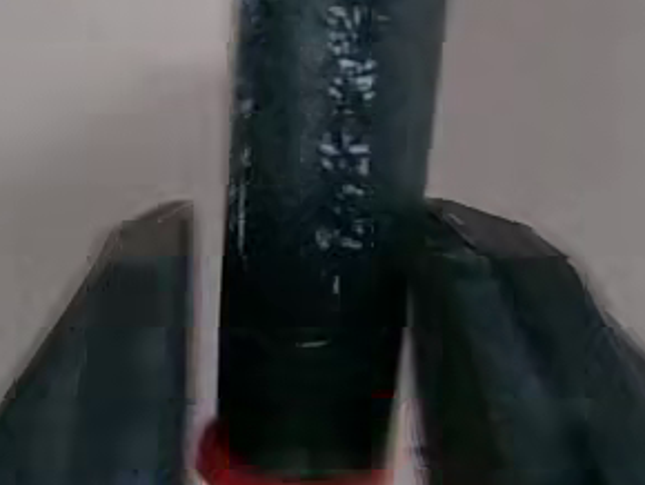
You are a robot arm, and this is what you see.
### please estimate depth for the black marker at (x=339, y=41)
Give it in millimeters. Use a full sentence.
From the look of it, the black marker at (x=339, y=41) is 75 mm from the camera.

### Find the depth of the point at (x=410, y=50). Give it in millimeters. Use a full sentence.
The distance between the lens and the point at (x=410, y=50) is 78 mm.

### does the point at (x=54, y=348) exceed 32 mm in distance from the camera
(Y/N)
Y

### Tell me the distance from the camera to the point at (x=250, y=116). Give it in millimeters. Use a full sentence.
The point at (x=250, y=116) lies at roughly 80 mm from the camera.

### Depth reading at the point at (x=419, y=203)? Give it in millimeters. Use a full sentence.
Seen from the camera, the point at (x=419, y=203) lies at a depth of 86 mm.

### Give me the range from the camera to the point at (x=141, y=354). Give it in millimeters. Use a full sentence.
The range from the camera to the point at (x=141, y=354) is 70 mm.

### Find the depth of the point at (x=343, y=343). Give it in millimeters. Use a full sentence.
Relative to the camera, the point at (x=343, y=343) sits at a depth of 87 mm.

